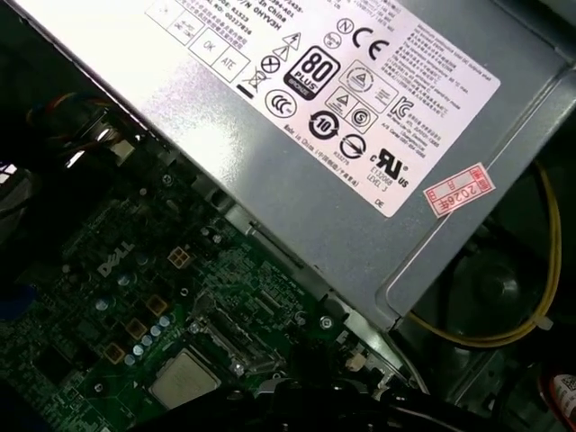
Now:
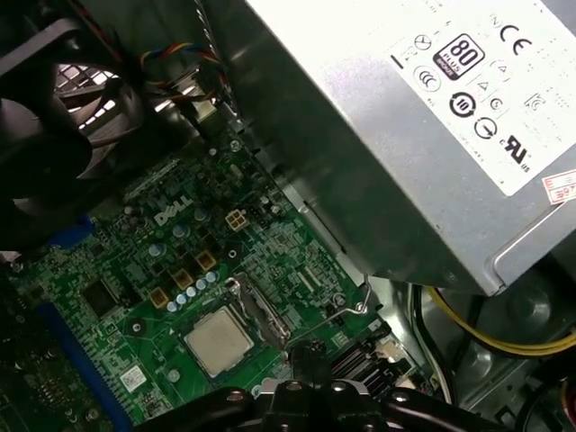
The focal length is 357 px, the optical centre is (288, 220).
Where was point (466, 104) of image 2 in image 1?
[328, 124]
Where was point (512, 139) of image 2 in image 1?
[384, 152]
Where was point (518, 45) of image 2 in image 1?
[375, 48]
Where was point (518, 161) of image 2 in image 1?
[394, 176]
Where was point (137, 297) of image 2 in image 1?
[92, 356]
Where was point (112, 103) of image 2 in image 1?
[14, 167]
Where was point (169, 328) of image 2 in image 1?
[133, 381]
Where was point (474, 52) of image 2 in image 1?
[328, 64]
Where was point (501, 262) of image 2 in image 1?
[393, 292]
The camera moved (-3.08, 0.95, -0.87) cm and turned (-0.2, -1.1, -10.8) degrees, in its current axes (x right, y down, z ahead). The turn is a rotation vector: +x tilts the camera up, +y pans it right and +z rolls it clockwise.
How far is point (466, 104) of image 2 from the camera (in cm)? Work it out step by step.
In image 1: (328, 124)
Lens distortion: small
Corrected for the turn = (328, 124) rotated by (0.2, 1.1, 10.8) degrees = (352, 132)
Disparity in x = 352 − 466 = -114 px
Pixels from centre = 352 − 288 = 64 px
Depth = (focal length × move right − pixels from centre × move ahead) ÷ disparity = (357 × (-3.08) − 64 × (-0.87)) ÷ (-114) = (-1099.56 − (-55.68)) ÷ (-114) = -1043.88 ÷ (-114) = 9.2 cm
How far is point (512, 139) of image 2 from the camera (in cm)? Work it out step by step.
In image 1: (384, 152)
Lens distortion: small
Corrected for the turn = (384, 152) rotated by (0.2, 1.1, 10.8) degrees = (403, 170)
Disparity in x = 403 − 512 = -109 px
Pixels from centre = 403 − 288 = 115 px
Depth = (focal length × move right − pixels from centre × move ahead) ÷ disparity = (357 × (-3.08) − 115 × (-0.87)) ÷ (-109) = (-1099.56 − (-100.05)) ÷ (-109) = -999.51 ÷ (-109) = 9.2 cm
